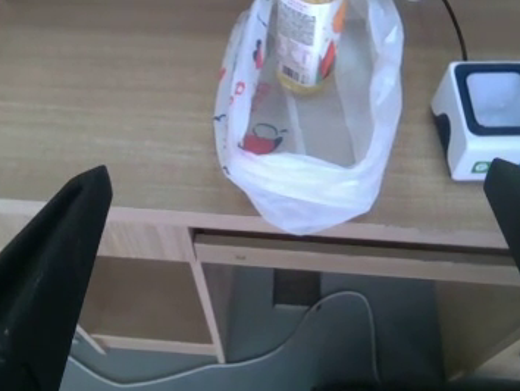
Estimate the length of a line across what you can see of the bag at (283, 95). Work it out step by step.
True size ≈ 18.9 cm
Edge pixels: (218, 94), (400, 98)
Size in the image = √((400 - 218)² + (98 - 94)²) = 182 px
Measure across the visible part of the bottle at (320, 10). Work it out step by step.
True size ≈ 6.9 cm
Edge pixels: (278, 5), (345, 13)
Size in the image = √((345 - 278)² + (13 - 5)²) = 67 px
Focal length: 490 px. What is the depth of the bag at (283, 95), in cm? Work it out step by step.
Distance from the camera = focal length × true size / size in the image = 490 × 18.9 / 182 = 50.9 cm
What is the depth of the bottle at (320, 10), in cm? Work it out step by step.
Distance from the camera = focal length × true size / size in the image = 490 × 6.9 / 67 = 50.5 cm
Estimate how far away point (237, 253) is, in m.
0.594
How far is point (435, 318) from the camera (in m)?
1.152
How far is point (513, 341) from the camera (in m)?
0.790
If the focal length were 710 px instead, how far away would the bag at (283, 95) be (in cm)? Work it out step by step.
Distance from the camera = focal length × true size / size in the image = 710 × 18.9 / 182 = 73.7 cm
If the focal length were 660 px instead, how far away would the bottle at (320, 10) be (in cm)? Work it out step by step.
Distance from the camera = focal length × true size / size in the image = 660 × 6.9 / 67 = 68.0 cm
